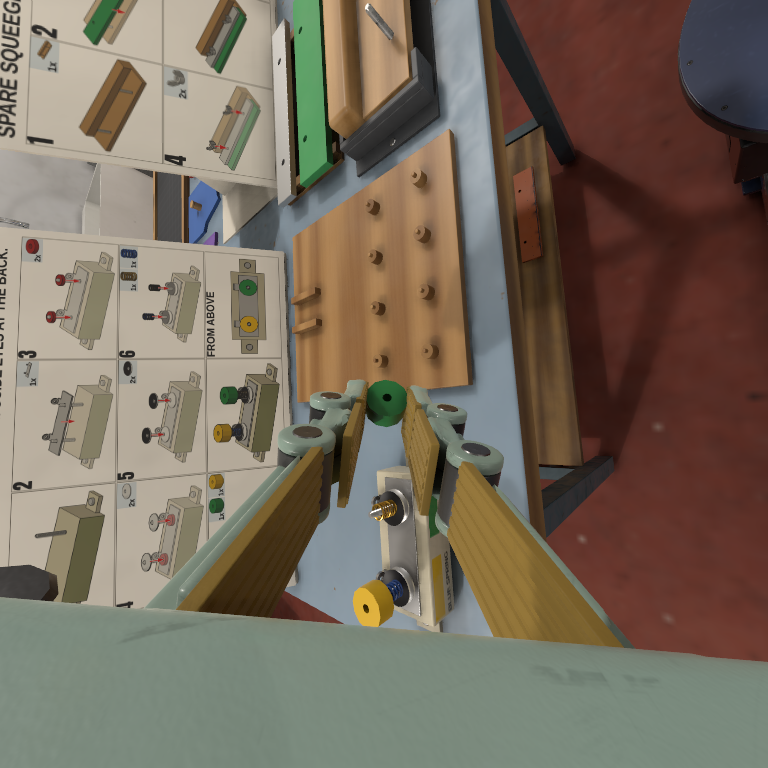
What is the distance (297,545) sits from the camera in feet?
0.329

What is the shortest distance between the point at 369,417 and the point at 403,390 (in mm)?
28

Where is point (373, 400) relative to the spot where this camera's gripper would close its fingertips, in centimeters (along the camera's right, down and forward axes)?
(-0.7, -1.0, 0.9)

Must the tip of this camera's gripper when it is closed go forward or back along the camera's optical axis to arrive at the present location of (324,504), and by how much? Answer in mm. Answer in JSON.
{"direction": "back", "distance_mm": 73}

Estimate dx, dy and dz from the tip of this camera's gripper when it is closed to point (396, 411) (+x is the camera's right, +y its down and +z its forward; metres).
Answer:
(0.007, -0.004, 0.006)

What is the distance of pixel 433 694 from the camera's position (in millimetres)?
24

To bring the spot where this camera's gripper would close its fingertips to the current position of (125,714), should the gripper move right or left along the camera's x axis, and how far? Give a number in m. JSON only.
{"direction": "left", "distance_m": 0.017}

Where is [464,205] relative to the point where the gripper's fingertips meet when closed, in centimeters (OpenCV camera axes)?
(6.4, -16.5, 7.2)

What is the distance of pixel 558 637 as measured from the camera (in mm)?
65

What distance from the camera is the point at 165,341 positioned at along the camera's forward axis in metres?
0.391

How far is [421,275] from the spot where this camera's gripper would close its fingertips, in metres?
0.148

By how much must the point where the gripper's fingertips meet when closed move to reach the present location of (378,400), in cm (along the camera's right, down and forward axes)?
(-0.4, -1.0, 0.9)

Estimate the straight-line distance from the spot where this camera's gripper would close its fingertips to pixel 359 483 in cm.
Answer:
16.8

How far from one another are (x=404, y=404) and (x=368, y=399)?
0.023 meters

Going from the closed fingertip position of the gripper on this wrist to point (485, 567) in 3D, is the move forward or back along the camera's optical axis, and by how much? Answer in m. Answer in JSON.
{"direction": "back", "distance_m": 0.104}

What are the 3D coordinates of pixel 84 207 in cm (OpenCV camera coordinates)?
(-162.6, -95.8, 182.5)

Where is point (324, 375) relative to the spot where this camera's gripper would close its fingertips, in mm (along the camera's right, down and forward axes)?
(-67, -30, 175)

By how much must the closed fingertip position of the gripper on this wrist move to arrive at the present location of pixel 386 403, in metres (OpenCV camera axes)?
(0.001, -0.009, 0.009)

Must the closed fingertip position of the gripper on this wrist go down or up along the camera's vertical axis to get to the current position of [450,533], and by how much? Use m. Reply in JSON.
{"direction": "down", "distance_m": 0.033}

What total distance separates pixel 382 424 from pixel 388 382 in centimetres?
2.7
